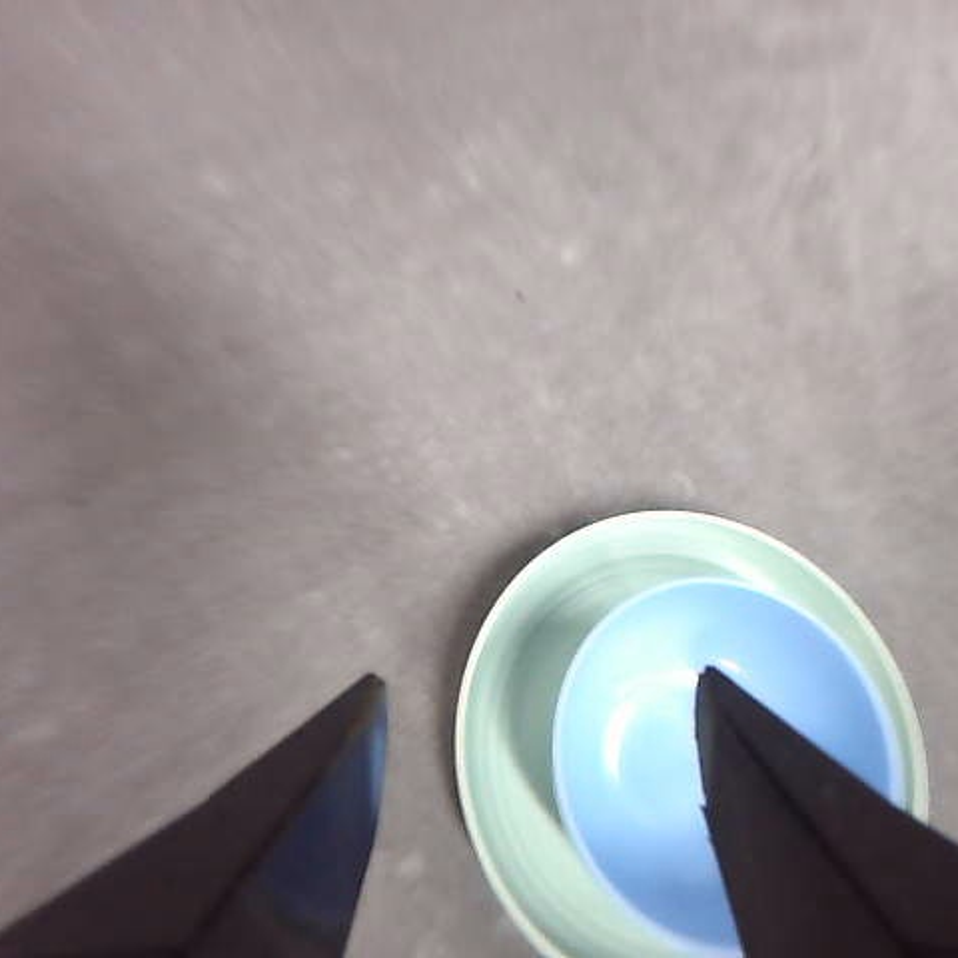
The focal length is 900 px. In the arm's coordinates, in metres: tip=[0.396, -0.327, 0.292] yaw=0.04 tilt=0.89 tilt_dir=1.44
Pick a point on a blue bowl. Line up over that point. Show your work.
Blue bowl: pixel (623, 743)
Spot straight below the gripper: (410, 889)
Offset right in the image ~ 0.084 m
Offset up in the image ~ 0.057 m
Image right, in the arm's axes = (cos(yaw), sin(yaw)) = (cos(0.04), sin(0.04)) = (0.999, 0.040)
Image up, in the arm's axes = (-sin(yaw), cos(yaw)) = (-0.040, 0.999)
Move = offset right * image right + offset up * image up = 0.084 * (0.999, 0.040) + 0.057 * (-0.040, 0.999) = (0.082, 0.060) m
Goal = tip + move = (0.396, -0.327) + (0.082, 0.060) = (0.478, -0.267) m
Length of the move = sqrt(0.082**2 + 0.060**2) = 0.102 m
Already lined up (within 0.02 m)? 0.102 >= 0.02, so no
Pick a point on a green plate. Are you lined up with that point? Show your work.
Green plate: pixel (619, 557)
Spot straight below the gripper: (410, 889)
Offset right in the image ~ 0.081 m
Offset up in the image ~ 0.133 m
Image right, in the arm's axes = (cos(yaw), sin(yaw)) = (cos(0.04), sin(0.04)) = (0.999, 0.040)
Image up, in the arm's axes = (-sin(yaw), cos(yaw)) = (-0.040, 0.999)
Move = offset right * image right + offset up * image up = 0.081 * (0.999, 0.040) + 0.133 * (-0.040, 0.999) = (0.076, 0.136) m
Goal = tip + move = (0.396, -0.327) + (0.076, 0.136) = (0.472, -0.191) m
Length of the move = sqrt(0.076**2 + 0.136**2) = 0.156 m
Lined up (within 0.02 m)? 0.156 >= 0.02, so no
